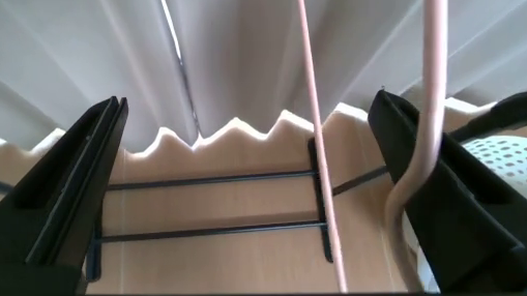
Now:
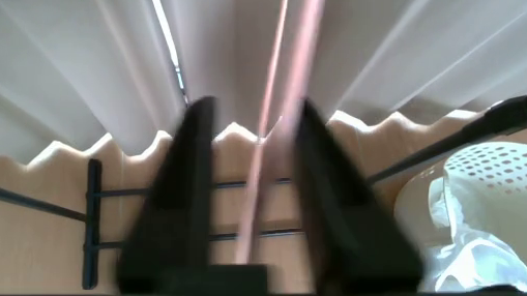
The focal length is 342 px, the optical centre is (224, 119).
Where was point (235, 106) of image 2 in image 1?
[237, 101]
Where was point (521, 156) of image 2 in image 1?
[523, 150]
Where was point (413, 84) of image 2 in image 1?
[416, 78]
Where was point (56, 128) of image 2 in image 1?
[56, 118]
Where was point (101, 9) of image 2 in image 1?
[103, 3]
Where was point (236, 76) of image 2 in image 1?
[238, 70]
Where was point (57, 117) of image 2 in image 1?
[58, 112]
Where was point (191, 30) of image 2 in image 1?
[193, 24]
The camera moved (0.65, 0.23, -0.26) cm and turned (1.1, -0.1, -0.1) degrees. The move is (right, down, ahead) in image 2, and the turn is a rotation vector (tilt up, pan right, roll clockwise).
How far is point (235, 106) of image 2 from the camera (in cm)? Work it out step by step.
Match in image 1: (237, 101)
Lens distortion: small
With the camera's turn undone = (237, 101) rotated by (-1.1, 0.1, 0.1) degrees = (238, 108)
Parallax in x = 238 - 235 = 3 px, too small to triangulate
Depth ≈ 101.0 cm
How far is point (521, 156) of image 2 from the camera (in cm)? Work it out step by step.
Match in image 1: (523, 150)
Lens distortion: small
With the camera's turn undone = (523, 150) rotated by (-1.1, 0.1, 0.1) degrees = (525, 157)
Parallax in x = 525 - 521 = 4 px, too small to triangulate
Depth ≈ 91.8 cm
